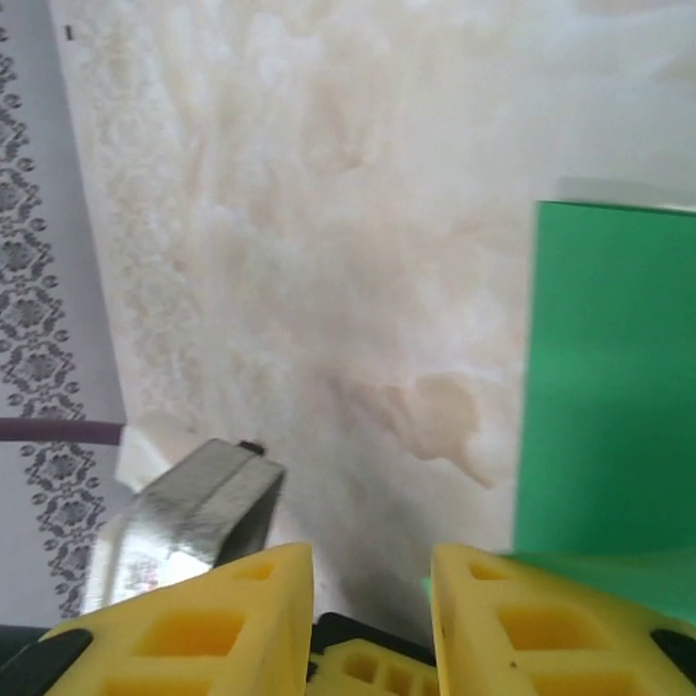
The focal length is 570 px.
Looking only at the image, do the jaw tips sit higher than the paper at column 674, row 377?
no
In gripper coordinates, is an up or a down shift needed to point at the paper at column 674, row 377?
up
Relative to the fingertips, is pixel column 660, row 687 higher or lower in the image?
lower
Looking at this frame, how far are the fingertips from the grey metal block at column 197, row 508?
51 mm
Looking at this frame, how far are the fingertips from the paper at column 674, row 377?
60 mm
